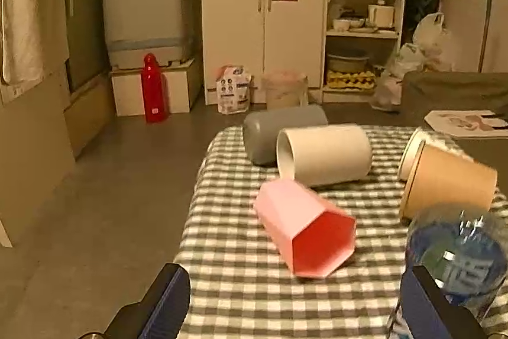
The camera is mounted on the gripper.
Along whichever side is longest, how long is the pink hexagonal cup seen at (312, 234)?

4.0 inches

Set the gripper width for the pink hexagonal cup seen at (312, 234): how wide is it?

2.3 inches

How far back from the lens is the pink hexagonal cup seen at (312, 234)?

11.1 inches

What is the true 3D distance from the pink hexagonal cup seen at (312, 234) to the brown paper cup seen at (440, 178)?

5.5 inches

